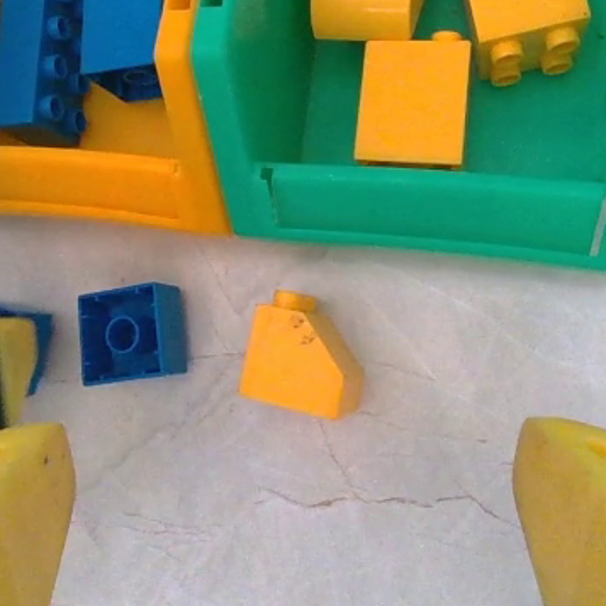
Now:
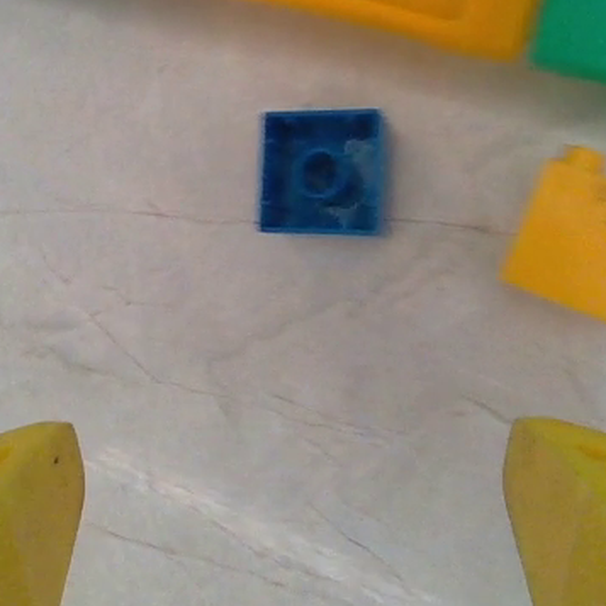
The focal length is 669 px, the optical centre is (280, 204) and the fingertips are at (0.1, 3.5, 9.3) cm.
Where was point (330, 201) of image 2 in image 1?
[133, 354]
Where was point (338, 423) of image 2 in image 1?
[175, 527]
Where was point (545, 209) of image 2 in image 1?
[261, 340]
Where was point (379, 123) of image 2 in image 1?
[157, 291]
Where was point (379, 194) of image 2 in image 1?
[162, 344]
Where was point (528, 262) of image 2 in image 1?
[255, 380]
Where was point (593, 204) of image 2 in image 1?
[290, 331]
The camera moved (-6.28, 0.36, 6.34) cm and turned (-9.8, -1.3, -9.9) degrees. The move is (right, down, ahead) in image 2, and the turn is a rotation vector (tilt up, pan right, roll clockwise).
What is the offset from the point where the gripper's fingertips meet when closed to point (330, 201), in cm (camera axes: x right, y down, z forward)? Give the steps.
Same point in image 1: (133, 354)
Lens distortion: small
With the camera's turn undone = (133, 354) rotated by (9.8, 1.3, 9.9) degrees = (138, 212)
Shift in x = 138 - 330 = -192 px
Pixels from centre = 138 - 280 = -142 px
Depth = (focal length · move right - pixels from centre · move ahead) / shift = (669 · (-6.28) - (-142) · 6.34) / (-192) = (-4201.32 - (-900.28)) / (-192) = -3301.04 / (-192) = 17.2 cm
Right of the camera = (x - centre x) · depth / focal length = (330 - 280) · 17.2 / 669 = 1.3 cm
Down from the camera = (y - centre y) · depth / focal length = (201 - 204) · 17.2 / 669 = -0.1 cm
From the fingertips = (right, down, depth) - fingertips = (1.3, -0.1, 17.2) - (0.1, 3.5, 9.3) = (1.2, -3.6, 7.9) cm
If I closed now, would that point be between the fingertips? no
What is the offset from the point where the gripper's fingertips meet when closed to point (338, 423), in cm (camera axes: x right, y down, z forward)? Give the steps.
Same point in image 1: (175, 527)
Lens distortion: small
With the camera's turn undone = (175, 527) rotated by (9.8, 1.3, 9.9) degrees = (155, 375)
Shift in x = 155 - 338 = -183 px
Pixels from centre = 155 - 280 = -125 px
Depth = (focal length · move right - pixels from centre · move ahead) / shift = (669 · (-6.28) - (-125) · 6.34) / (-183) = (-4201.32 - (-792.5)) / (-183) = -3408.82 / (-183) = 18.6 cm
Right of the camera = (x - centre x) · depth / focal length = (338 - 280) · 18.6 / 669 = 1.6 cm
Down from the camera = (y - centre y) · depth / focal length = (423 - 204) · 18.6 / 669 = 6.1 cm
From the fingertips = (right, down, depth) - fingertips = (1.6, 6.1, 18.6) - (0.1, 3.5, 9.3) = (1.5, 2.6, 9.3) cm
If I closed now, would that point be between the fingertips? no
